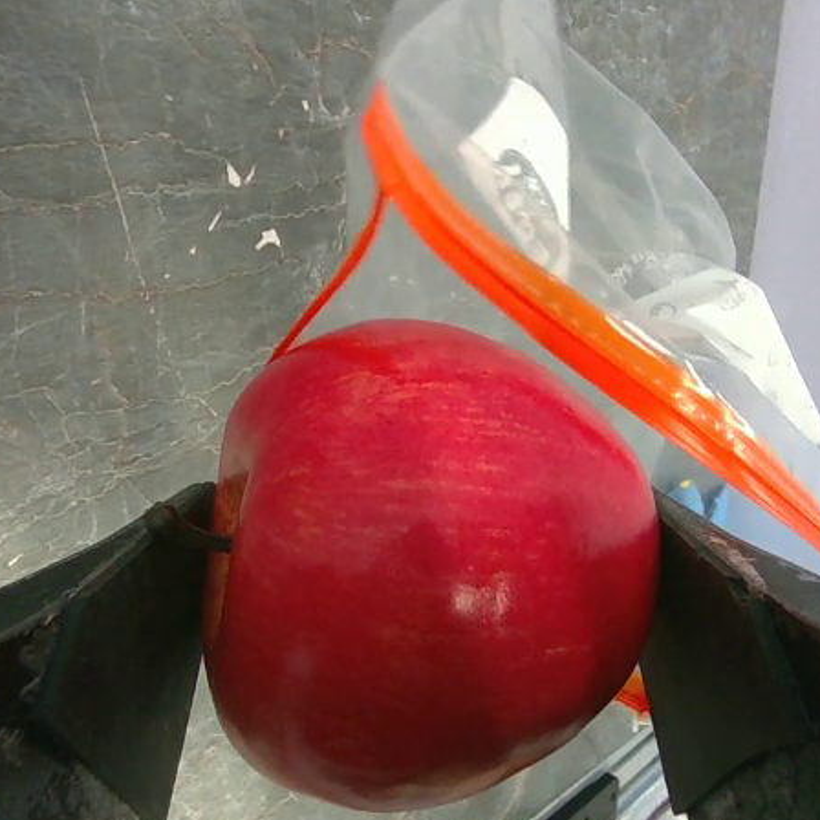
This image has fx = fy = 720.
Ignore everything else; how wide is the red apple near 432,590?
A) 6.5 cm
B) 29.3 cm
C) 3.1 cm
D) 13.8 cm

A

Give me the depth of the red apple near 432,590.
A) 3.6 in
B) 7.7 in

A

